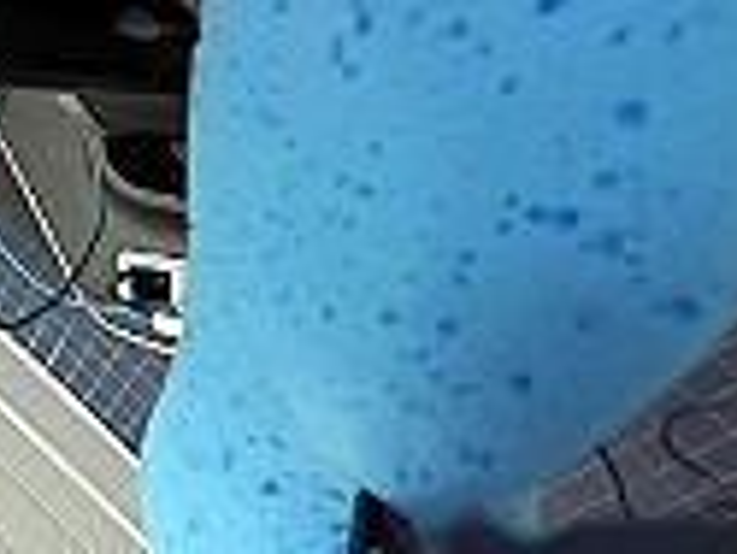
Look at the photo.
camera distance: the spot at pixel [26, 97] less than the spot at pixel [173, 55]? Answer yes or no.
no

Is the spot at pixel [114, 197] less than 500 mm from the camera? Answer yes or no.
yes

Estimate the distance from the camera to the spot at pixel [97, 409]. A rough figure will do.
995 mm

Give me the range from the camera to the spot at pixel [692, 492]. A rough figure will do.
681 mm

